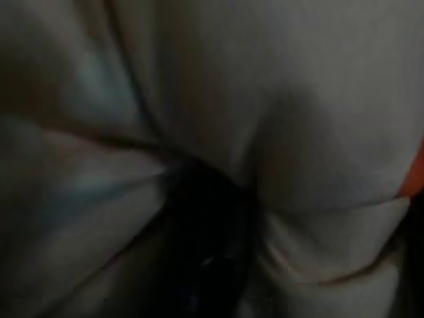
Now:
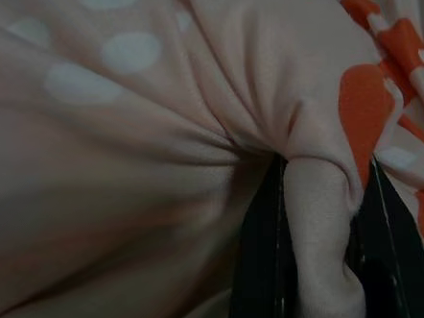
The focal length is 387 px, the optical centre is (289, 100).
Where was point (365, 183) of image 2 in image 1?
on the gripper
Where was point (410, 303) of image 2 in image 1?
on the gripper
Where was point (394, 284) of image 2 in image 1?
on the gripper
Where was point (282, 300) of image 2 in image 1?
on the gripper
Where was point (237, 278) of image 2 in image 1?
on the gripper
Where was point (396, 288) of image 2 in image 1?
on the gripper
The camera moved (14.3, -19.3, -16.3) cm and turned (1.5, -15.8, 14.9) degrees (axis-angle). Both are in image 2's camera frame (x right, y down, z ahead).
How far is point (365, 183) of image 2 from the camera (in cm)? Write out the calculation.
Same point in image 1: it moves with the camera, so can't triangulate
Estimated depth ≈ 7.7 cm
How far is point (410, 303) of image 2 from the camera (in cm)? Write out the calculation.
Same point in image 1: it moves with the camera, so can't triangulate
Estimated depth ≈ 6.0 cm
